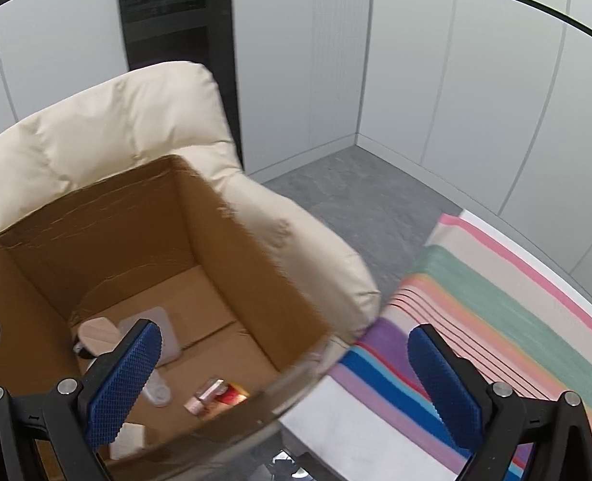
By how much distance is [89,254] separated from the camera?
34.6cm

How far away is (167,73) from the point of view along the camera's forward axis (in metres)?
0.440

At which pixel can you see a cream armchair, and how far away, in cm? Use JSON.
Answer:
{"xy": [98, 138], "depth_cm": 40.9}

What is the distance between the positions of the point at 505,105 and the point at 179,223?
48.52 inches

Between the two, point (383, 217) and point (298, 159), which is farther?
point (298, 159)

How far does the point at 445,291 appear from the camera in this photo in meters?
0.422

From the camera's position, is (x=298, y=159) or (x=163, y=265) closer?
(x=163, y=265)

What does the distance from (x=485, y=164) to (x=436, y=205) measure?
1.045ft

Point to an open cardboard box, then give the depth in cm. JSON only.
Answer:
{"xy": [39, 272], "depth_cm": 29.5}

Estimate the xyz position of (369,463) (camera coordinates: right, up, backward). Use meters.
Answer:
(0.086, -0.251, -0.258)

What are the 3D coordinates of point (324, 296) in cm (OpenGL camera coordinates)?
(3.9, -7.6, -40.0)

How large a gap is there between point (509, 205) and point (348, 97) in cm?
94.9

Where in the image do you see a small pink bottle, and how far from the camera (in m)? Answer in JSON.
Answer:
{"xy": [204, 396], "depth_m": 0.319}

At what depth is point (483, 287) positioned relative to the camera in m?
0.428

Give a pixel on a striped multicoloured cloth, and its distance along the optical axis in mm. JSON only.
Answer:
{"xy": [497, 329], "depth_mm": 371}

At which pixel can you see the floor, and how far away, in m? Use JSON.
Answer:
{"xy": [354, 204], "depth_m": 1.285}

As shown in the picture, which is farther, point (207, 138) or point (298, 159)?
point (298, 159)

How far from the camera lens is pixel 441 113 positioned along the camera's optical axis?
45.11 inches

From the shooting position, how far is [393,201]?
1309mm

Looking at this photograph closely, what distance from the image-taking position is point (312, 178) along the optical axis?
1.404 m

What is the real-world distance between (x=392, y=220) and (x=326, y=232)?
2.962 ft

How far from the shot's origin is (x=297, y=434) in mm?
284
